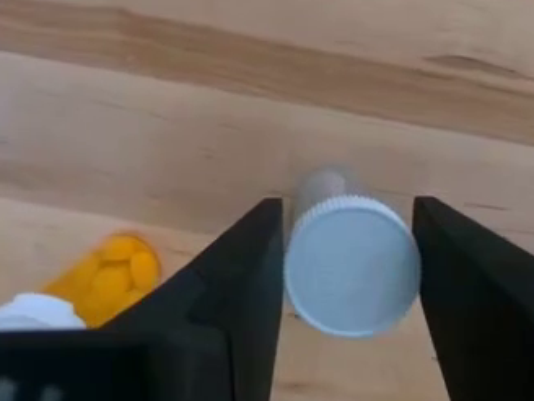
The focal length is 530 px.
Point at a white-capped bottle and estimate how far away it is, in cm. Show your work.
Pixel: (350, 266)
Endpoints: (340, 337), (365, 194)
Size in pixels = √((365 - 340)² + (337 - 194)²) = 145 px
Physical size ≈ 2.7 cm
Depth = focal length × physical size / size in pixels = 530 × 2.7 / 145 = 9.9 cm
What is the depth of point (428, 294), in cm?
9.4
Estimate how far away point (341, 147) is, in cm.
15.5
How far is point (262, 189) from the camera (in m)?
0.156
